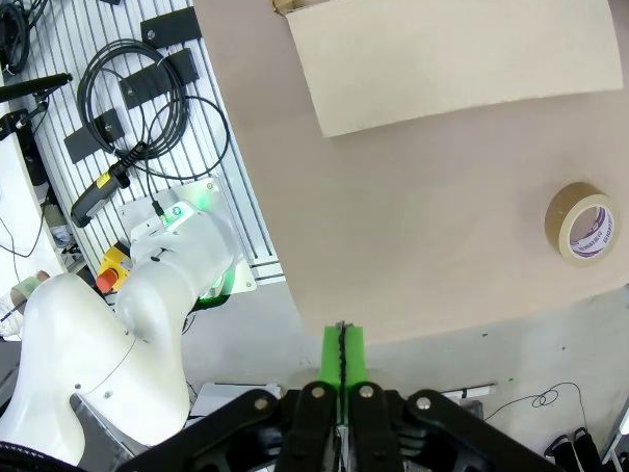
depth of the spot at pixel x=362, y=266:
53 cm
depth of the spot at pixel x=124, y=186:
63 cm
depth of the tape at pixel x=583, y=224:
42 cm
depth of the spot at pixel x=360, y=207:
49 cm
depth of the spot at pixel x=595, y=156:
40 cm
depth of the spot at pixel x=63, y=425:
33 cm
